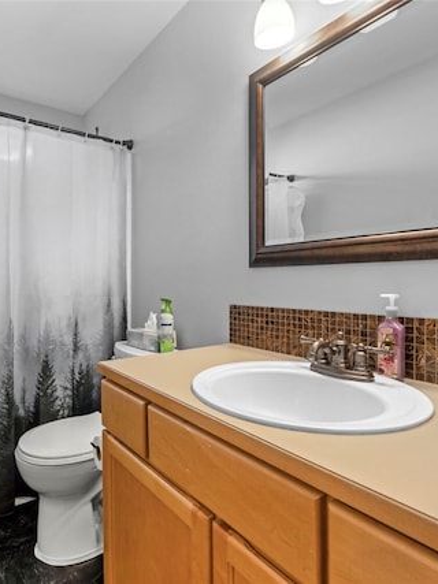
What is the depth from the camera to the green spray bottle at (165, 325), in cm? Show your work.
Edge pixels: (166, 298), (166, 352)
Physical size across the line of sight: about 23.2 cm
Size in pixels = 352 - 298 = 54 px
Focal length: about 380 px
Distance from the camera = focal length * physical size / size in pixels = 380 * 23.2 / 54 = 163.3 cm
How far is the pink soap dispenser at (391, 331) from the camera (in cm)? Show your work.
Edge pixels: (391, 293), (391, 378)
Physical size across the line of sight: about 20.4 cm
Size in pixels = 378 - 293 = 85 px
Distance from the camera = focal length * physical size / size in pixels = 380 * 20.4 / 85 = 91.2 cm
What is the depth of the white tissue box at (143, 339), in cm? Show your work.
Edge pixels: (126, 339), (157, 339)
Physical size across the line of sight: about 14.0 cm
Size in pixels = 157 - 126 = 31 px
Distance from the camera = focal length * physical size / size in pixels = 380 * 14.0 / 31 = 171.6 cm
